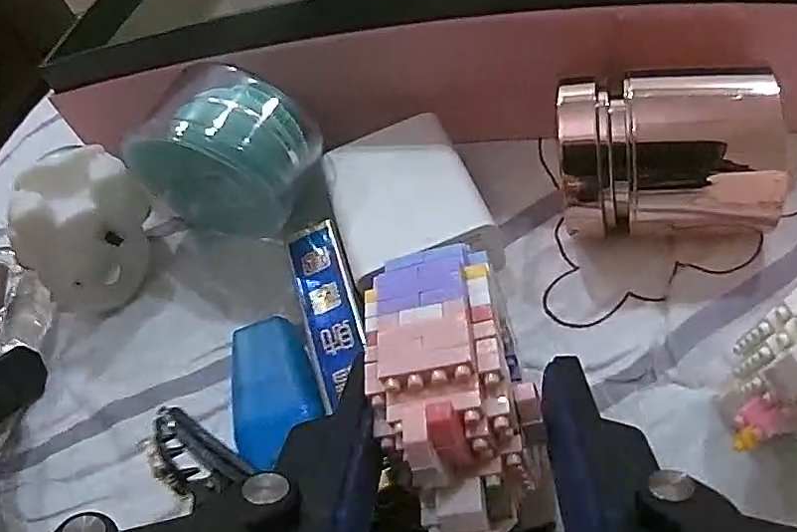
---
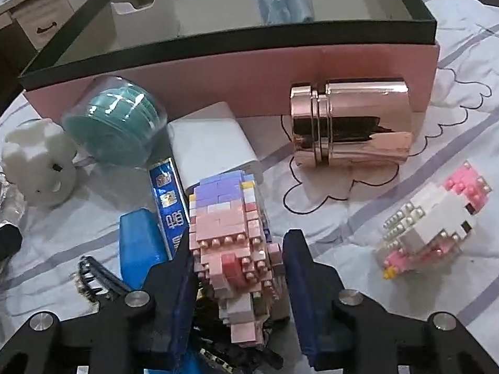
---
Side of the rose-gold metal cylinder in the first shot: right.
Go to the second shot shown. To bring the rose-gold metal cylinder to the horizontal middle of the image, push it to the left.
